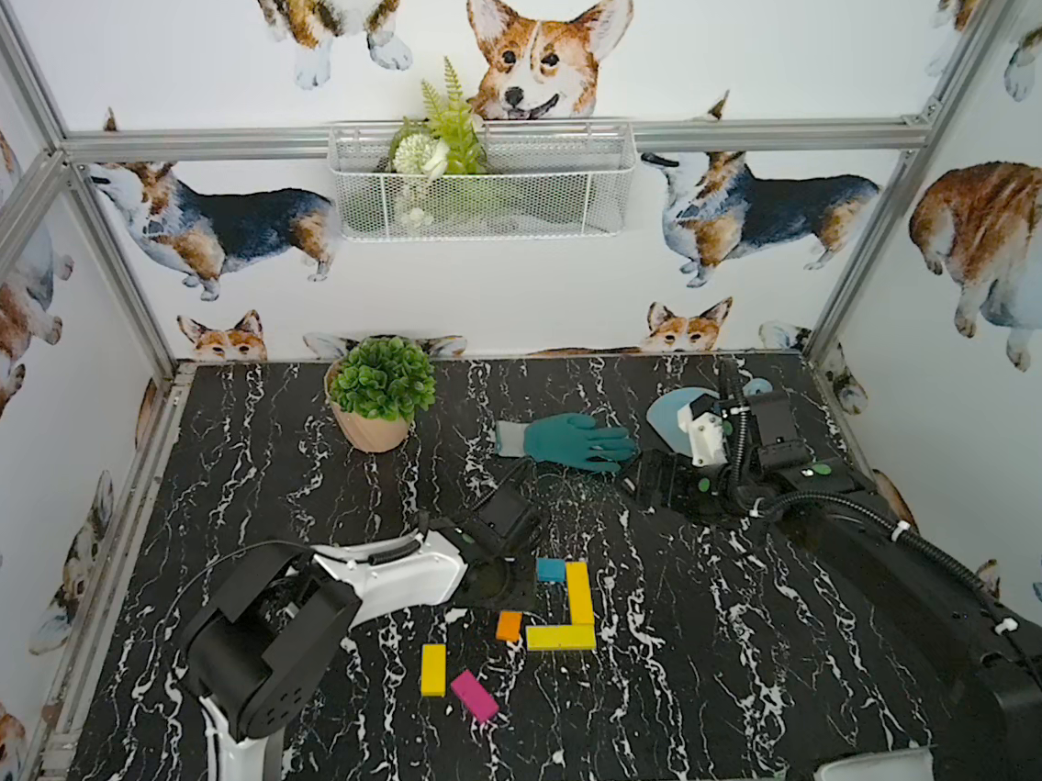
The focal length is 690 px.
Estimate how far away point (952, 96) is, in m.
0.897
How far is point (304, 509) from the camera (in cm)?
104.2
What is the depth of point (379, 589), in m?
0.558
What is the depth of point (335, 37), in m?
0.859
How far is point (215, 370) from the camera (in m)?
1.234
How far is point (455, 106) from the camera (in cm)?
80.9
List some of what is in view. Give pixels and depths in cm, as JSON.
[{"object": "magenta block", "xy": [472, 692], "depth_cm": 86.0}, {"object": "small yellow block", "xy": [432, 656], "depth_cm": 88.6}, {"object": "fern and white flower", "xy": [438, 158], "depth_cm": 83.1}, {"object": "white wire basket", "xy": [540, 179], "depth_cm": 86.0}, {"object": "teal rubber glove", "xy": [578, 439], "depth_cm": 111.4}, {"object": "green potted plant", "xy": [375, 387], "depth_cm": 97.7}]
